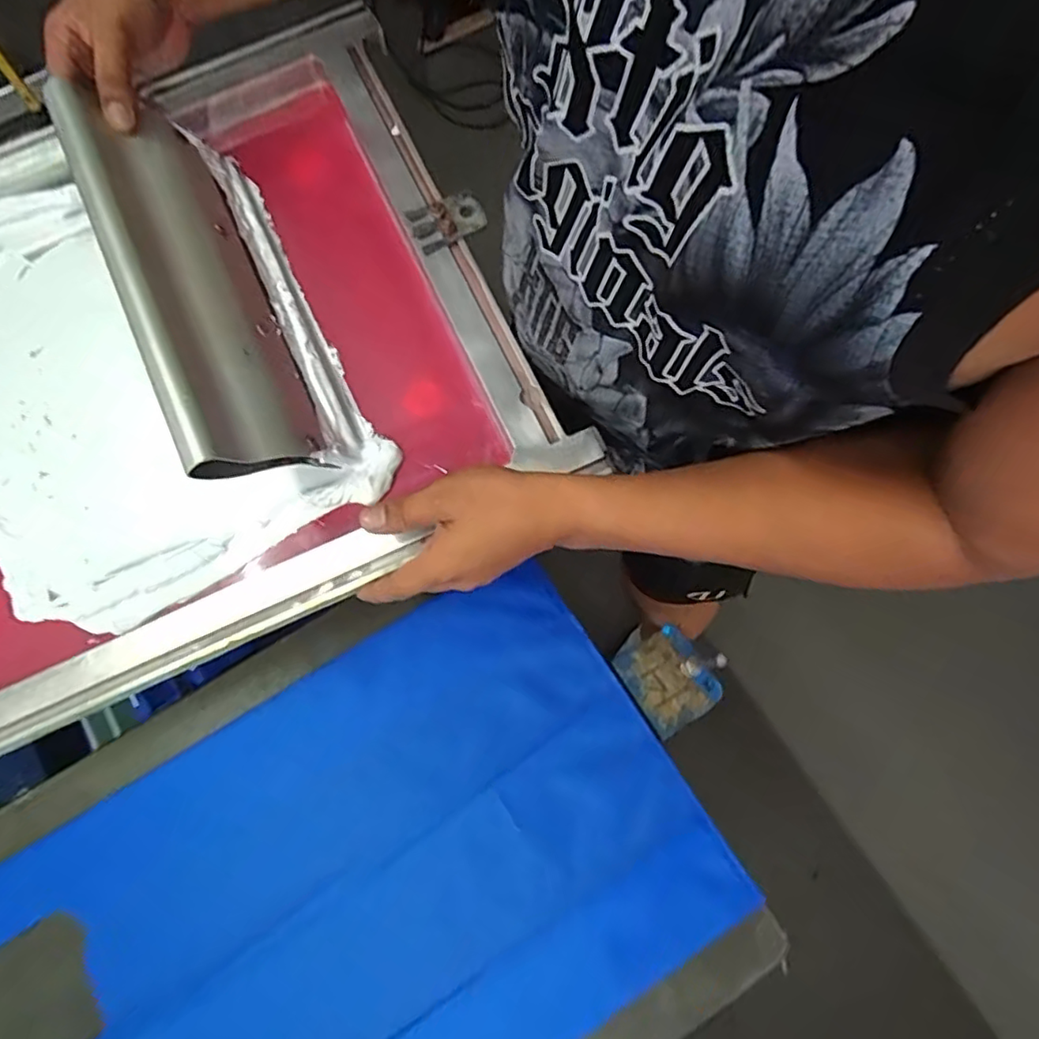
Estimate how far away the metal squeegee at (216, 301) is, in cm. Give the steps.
Edge pixels: (62, 79), (217, 479)
True size: about 31.3 cm
Apparent size = sqrt((217 - 62)^2 + (479 - 79)^2) = 429 px
Focal length: about 610 px
Distance = focal length * true size / apparent size = 610 * 31.3 / 429 = 44.5 cm
